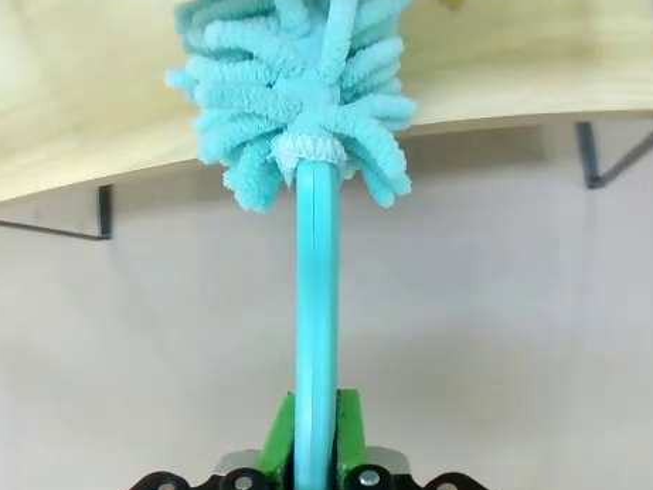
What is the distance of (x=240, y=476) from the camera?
98 millimetres

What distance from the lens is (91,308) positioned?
0.449 meters

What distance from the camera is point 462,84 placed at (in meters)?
0.198

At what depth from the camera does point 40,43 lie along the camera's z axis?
0.934ft

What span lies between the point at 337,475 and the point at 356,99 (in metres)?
0.095

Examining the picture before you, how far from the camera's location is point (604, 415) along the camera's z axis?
12.19 inches

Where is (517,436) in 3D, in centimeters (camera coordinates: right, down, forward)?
(13.6, 13.1, 32.7)

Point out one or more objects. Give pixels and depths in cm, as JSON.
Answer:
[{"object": "turquoise duster", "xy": [291, 75], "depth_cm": 13.2}]

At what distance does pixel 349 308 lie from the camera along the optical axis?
1.225 feet

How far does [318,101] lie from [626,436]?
32.1 cm

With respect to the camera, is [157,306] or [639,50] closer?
[639,50]

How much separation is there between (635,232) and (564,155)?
0.073 metres

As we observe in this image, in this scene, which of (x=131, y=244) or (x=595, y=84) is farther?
(x=131, y=244)

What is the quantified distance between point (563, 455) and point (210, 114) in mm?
323

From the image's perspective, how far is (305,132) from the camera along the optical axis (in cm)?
12.9

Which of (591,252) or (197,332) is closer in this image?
(591,252)

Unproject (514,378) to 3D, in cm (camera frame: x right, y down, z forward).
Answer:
(13.1, 9.0, 33.2)

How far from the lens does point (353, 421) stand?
0.122 meters
